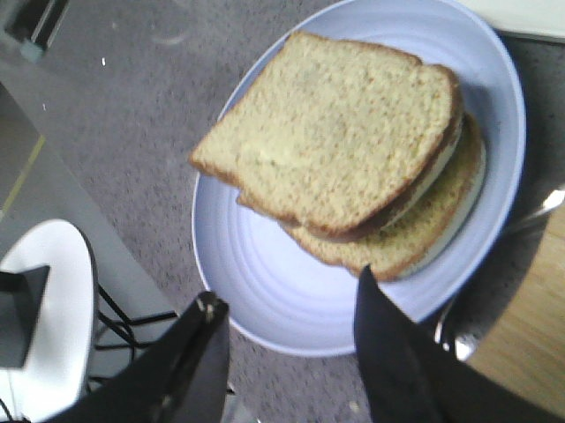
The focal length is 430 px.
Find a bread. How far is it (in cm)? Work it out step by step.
Location: (340, 122)
Edge pixels: (267, 214), (404, 53)
Span in pixels = sqrt((404 - 267)**2 + (214 - 53)**2) = 211 px
Physical span ~ 10.2 cm
Distance = focal length * physical span / span in pixels = 430 * 10.2 / 211 = 20.8 cm
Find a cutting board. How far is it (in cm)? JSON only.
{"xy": [521, 354], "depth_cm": 17.0}
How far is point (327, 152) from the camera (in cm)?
21.0
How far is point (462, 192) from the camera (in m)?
0.195
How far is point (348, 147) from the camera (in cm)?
20.5
